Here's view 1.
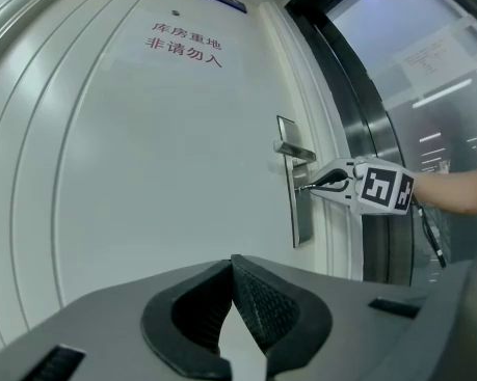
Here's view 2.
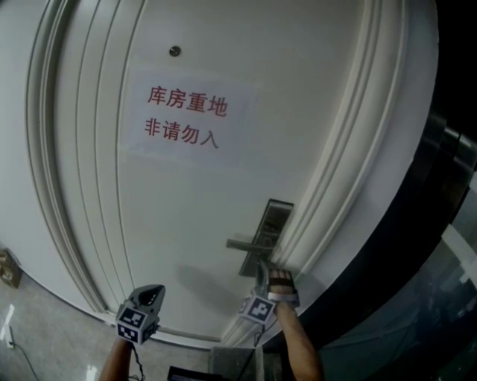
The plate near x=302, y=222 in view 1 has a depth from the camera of 36.2 cm.
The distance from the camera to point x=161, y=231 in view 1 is 21.1 cm.
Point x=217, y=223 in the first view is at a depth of 25.9 cm.
